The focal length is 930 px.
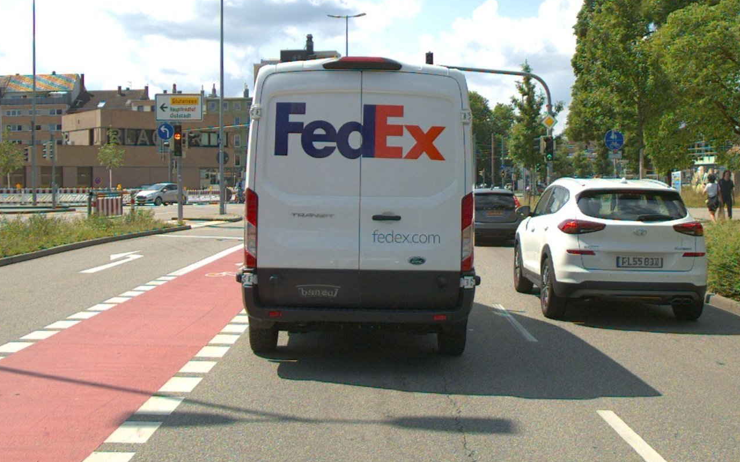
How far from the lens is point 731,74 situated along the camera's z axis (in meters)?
33.8

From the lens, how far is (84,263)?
679 inches

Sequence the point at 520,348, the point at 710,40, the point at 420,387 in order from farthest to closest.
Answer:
the point at 710,40
the point at 520,348
the point at 420,387

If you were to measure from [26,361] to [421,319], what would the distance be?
3413mm

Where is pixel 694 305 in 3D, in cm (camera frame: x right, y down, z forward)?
(379, 83, 1092)

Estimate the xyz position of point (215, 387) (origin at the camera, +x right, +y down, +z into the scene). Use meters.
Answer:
(-1.20, 1.15, 7.34)

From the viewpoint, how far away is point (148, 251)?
66.3 feet

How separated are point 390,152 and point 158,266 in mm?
10274

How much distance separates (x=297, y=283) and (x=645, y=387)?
2.88 meters

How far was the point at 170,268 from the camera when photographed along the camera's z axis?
16.8m

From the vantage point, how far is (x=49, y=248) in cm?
1905

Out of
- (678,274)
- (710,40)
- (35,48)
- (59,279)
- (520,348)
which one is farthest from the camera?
(35,48)

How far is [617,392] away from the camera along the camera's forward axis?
7200 millimetres

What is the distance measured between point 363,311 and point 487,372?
116cm

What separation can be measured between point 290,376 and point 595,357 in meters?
2.89

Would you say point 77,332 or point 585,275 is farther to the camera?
point 585,275

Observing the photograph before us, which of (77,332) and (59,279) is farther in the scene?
(59,279)

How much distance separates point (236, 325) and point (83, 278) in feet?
17.6

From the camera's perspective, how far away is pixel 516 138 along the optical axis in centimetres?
4084

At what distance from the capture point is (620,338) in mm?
9841

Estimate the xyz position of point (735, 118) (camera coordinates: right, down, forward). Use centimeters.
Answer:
(1236, -362, 3137)

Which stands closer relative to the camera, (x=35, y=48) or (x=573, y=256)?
(x=573, y=256)

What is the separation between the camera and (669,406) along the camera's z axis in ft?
22.0
